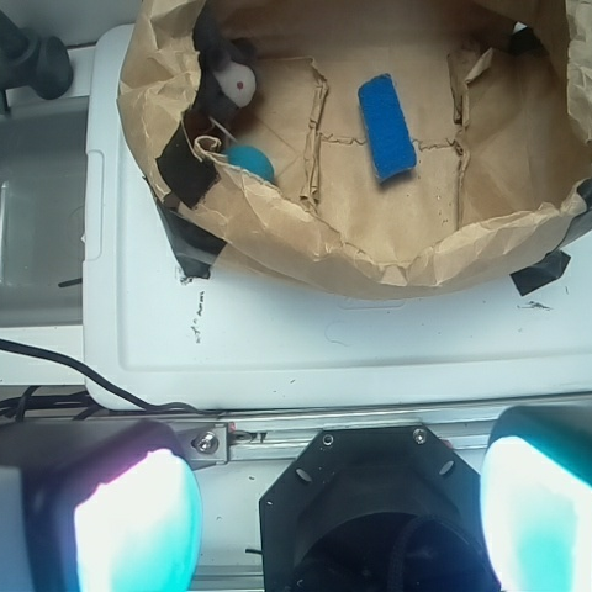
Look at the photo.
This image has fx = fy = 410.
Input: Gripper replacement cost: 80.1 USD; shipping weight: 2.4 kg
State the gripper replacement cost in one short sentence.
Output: The gripper replacement cost is 80.1 USD.
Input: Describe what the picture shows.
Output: An open brown paper bag holding a blue rectangular block, a teal ball and a grey plush toy is taped onto a white plastic lid, with a robot gripper's fingers at the bottom of the view.
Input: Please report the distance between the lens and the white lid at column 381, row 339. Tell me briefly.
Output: I'd estimate 28.4 centimeters.
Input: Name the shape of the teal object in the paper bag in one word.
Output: Sphere
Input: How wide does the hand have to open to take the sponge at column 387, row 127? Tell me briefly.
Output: Roughly 2.8 centimeters.
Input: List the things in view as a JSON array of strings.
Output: ["brown paper bag", "blue rectangular block", "teal ball", "grey toy mouse", "black tape", "white plastic lid", "black cable", "metal rail", "gripper fingers"]
